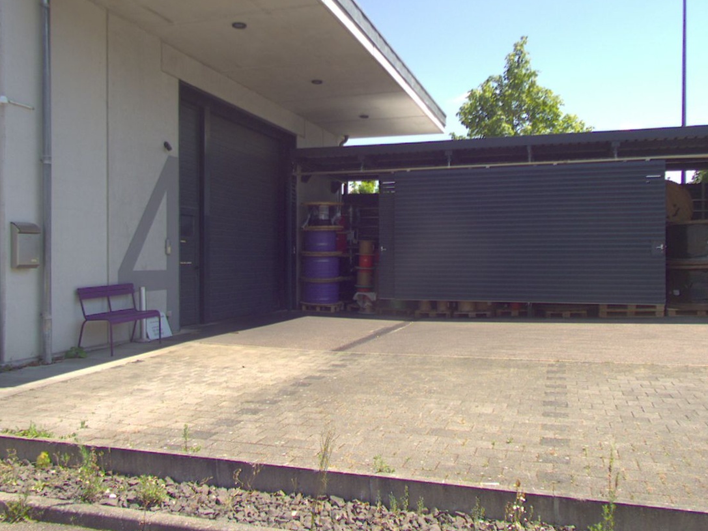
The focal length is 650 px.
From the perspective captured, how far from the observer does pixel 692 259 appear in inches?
509

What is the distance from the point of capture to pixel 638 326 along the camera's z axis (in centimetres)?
1157

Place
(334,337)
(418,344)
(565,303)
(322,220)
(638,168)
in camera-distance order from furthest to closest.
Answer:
(322,220)
(565,303)
(638,168)
(334,337)
(418,344)

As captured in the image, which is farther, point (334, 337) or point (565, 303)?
point (565, 303)

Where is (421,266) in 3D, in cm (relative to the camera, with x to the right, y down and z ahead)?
(145, 3, 1405)

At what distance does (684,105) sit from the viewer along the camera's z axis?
58.6 feet

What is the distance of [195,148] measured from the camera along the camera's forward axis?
11.9 m

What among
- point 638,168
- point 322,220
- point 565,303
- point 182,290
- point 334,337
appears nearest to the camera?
point 334,337

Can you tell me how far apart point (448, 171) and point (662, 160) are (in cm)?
410

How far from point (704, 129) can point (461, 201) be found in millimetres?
4662

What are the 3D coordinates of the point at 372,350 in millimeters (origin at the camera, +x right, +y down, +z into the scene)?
(259, 1157, 9207)

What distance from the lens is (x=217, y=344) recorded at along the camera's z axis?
30.8 ft

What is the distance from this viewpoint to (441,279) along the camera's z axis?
13.9 metres

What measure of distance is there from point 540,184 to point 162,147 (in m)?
7.50

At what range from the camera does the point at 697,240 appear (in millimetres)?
12907

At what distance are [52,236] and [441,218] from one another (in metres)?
8.12

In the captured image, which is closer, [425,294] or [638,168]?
[638,168]

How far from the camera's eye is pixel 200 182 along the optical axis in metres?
12.0

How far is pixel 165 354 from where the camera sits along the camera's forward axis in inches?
335

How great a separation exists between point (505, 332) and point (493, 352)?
9.07 ft

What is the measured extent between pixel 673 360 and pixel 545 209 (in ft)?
19.3

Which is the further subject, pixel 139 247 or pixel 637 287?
pixel 637 287

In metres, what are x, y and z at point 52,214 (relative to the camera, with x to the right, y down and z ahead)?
(-3.79, -0.63, 8.03)
